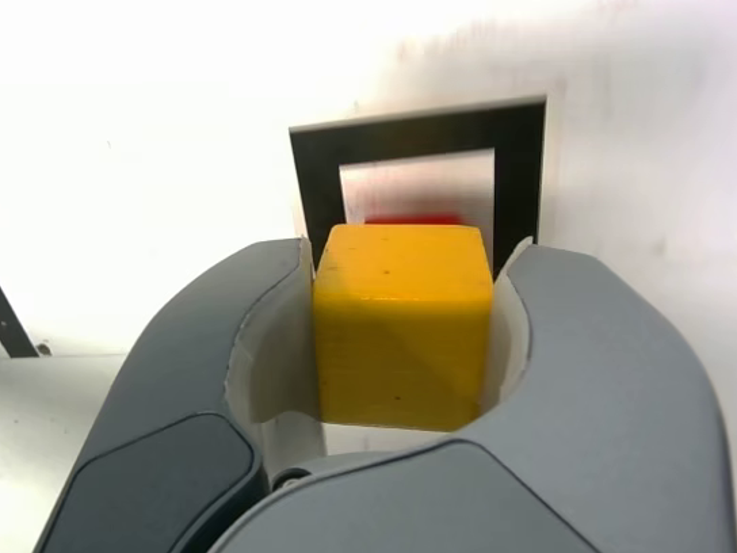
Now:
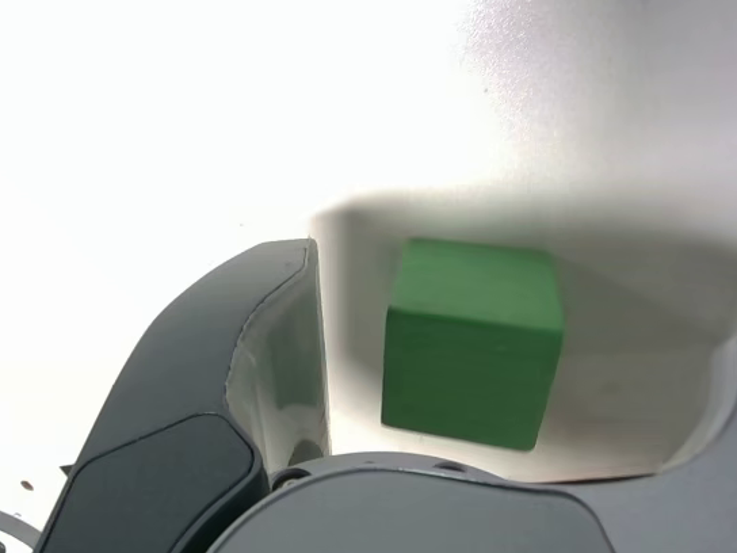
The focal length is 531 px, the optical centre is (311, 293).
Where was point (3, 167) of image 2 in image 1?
out of view
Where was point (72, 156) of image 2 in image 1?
out of view
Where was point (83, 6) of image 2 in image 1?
out of view
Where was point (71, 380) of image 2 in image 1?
out of view
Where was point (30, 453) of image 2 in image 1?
out of view
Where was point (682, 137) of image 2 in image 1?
out of view
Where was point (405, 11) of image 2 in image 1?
out of view
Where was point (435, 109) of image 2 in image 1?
out of view
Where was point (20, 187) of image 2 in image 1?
out of view
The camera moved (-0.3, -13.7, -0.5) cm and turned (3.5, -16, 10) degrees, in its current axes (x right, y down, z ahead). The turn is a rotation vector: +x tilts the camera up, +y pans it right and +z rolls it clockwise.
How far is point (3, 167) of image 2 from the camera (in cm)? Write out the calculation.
Same point in image 1: out of view, so can't triangulate
Depth ≈ 19.0 cm
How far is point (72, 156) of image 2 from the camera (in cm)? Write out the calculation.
Same point in image 1: out of view, so can't triangulate
Depth ≈ 17.8 cm
